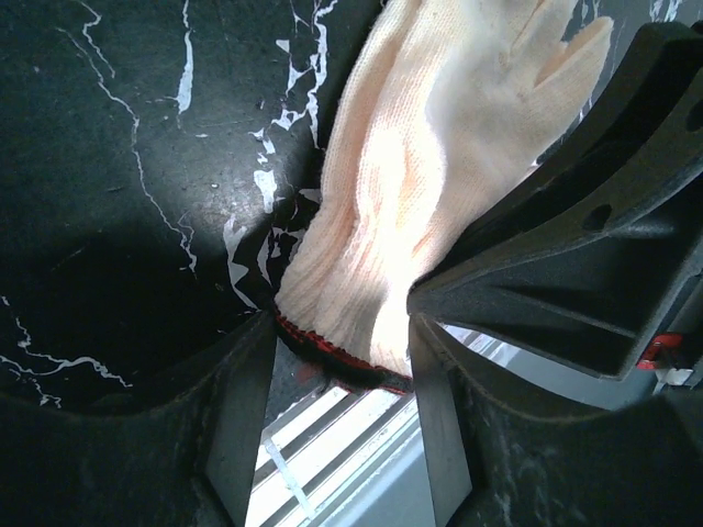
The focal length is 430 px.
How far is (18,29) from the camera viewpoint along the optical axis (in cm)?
8.8

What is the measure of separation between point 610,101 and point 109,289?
16.1cm

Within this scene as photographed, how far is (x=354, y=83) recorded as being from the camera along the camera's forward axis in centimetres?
14.2

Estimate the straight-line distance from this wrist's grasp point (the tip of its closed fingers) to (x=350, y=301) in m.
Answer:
0.008

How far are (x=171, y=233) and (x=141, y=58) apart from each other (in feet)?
0.147

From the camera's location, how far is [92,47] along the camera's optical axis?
3.81 inches

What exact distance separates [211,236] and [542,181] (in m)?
0.114

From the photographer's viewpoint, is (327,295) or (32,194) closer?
(32,194)

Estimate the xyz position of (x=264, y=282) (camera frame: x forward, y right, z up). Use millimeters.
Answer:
(147, -27, -5)

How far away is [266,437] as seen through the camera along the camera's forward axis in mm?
169

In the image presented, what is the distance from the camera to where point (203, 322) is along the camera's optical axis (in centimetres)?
13.6

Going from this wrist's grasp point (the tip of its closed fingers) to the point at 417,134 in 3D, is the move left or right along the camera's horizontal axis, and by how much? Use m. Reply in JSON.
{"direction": "right", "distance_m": 0.025}

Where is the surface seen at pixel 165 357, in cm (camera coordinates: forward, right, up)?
(13.1, -5.4, -2.8)

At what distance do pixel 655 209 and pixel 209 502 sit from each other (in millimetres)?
128

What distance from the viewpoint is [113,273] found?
114 mm

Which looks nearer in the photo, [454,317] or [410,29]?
[410,29]

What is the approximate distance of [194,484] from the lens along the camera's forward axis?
72 millimetres

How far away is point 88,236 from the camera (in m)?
0.108

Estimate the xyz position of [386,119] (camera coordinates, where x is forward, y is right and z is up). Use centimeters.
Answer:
(13.7, 1.4, 4.7)

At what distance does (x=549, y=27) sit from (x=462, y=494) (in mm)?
188

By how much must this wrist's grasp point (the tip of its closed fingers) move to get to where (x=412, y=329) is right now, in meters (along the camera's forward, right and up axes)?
(-0.010, 0.023, -0.002)

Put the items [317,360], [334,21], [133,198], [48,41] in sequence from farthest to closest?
1. [317,360]
2. [334,21]
3. [133,198]
4. [48,41]

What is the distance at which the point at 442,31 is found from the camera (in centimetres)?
14.2

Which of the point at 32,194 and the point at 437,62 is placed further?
the point at 437,62

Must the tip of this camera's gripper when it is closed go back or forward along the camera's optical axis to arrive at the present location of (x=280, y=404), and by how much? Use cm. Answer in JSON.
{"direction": "forward", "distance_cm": 2.0}

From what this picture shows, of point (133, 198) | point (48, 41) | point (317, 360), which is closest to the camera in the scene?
point (48, 41)

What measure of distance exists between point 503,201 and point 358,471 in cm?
15.0
